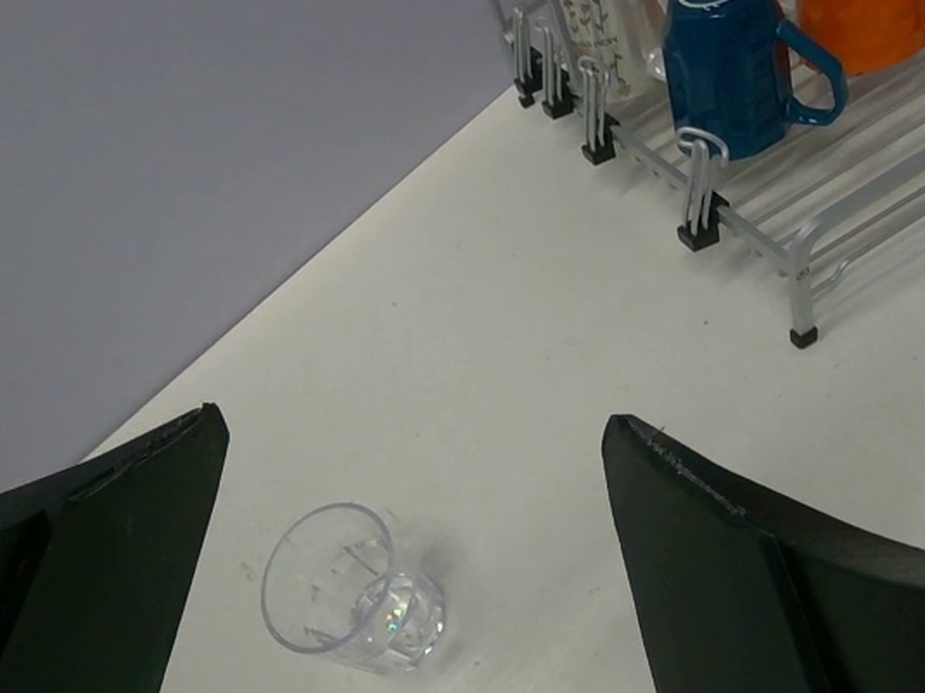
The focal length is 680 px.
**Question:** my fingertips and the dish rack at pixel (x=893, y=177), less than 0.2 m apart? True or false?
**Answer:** False.

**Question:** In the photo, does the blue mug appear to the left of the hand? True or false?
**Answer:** False.

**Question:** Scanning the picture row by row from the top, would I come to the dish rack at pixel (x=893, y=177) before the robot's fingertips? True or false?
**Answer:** True.

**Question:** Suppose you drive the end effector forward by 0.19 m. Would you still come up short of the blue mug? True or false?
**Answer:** True.

